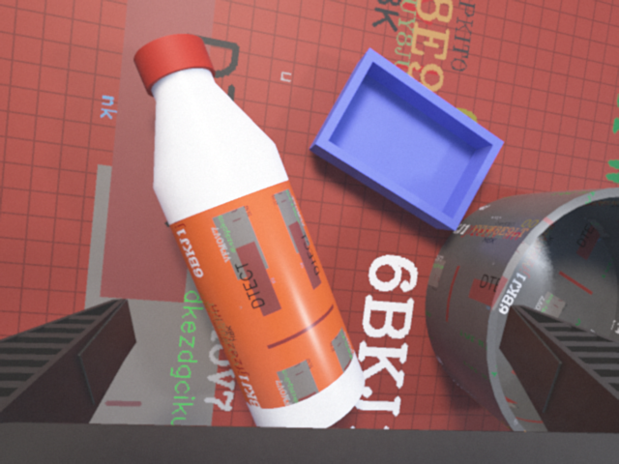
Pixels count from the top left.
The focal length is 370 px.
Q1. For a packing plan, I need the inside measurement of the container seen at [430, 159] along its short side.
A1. around 4.5 centimeters

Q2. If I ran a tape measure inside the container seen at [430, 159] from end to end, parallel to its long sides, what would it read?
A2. around 7.8 centimeters

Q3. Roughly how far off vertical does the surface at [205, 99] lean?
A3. around 57 deg

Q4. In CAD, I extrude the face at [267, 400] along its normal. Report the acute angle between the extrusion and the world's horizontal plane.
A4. around 54 deg

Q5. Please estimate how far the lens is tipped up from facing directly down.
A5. around 11 deg

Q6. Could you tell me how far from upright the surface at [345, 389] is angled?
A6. around 55 deg

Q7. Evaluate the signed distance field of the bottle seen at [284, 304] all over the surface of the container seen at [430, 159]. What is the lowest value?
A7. around 2.1 centimeters

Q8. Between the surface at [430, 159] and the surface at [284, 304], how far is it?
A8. around 12.0 centimeters

